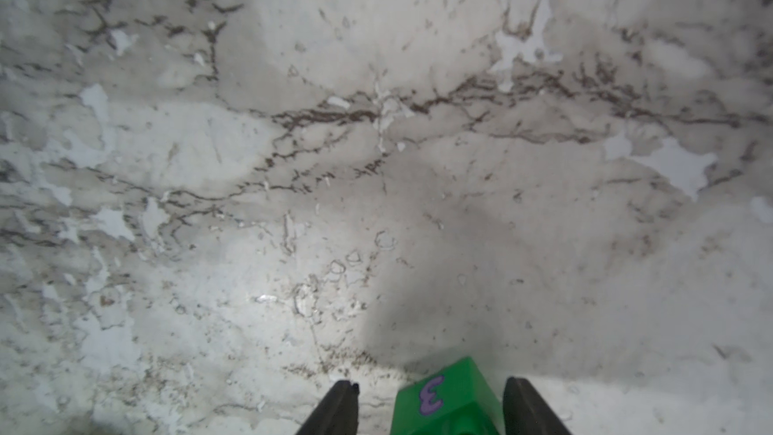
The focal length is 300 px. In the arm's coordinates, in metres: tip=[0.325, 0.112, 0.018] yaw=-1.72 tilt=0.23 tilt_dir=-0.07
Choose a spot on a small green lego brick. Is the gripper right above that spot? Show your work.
Small green lego brick: pixel (448, 421)
Spot straight below the gripper: (425, 400)
Gap right in the image ≈ 0.007 m
Gap up in the image ≈ 0.003 m
Image right, in the arm's axes = (cos(yaw), sin(yaw)) = (cos(-1.72), sin(-1.72)) = (-0.149, -0.989)
Image up, in the arm's axes = (-sin(yaw), cos(yaw)) = (0.989, -0.149)
Move = gap right * image right + gap up * image up = 0.007 * (-0.149, -0.989) + 0.003 * (0.989, -0.149) = (0.002, -0.007) m
Goal = tip + move = (0.325, 0.112) + (0.002, -0.007) = (0.327, 0.105) m
Distance to move = sqrt(0.002^2 + (-0.007)^2) = 0.007 m
Lined up (within 0.02 m)? 0.007 < 0.02, so yes
